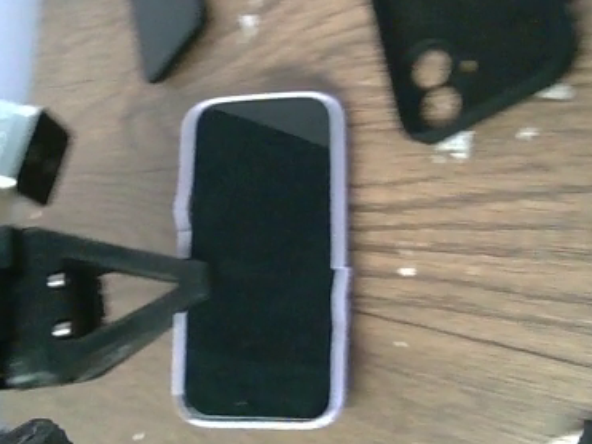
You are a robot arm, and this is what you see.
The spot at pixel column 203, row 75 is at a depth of 391 mm.
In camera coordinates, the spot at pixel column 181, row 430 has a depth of 373 mm.
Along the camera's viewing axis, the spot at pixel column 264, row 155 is 304 mm out.
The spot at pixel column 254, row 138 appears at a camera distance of 308 mm.
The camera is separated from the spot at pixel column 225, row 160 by 309 mm.
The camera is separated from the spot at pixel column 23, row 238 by 270 mm.
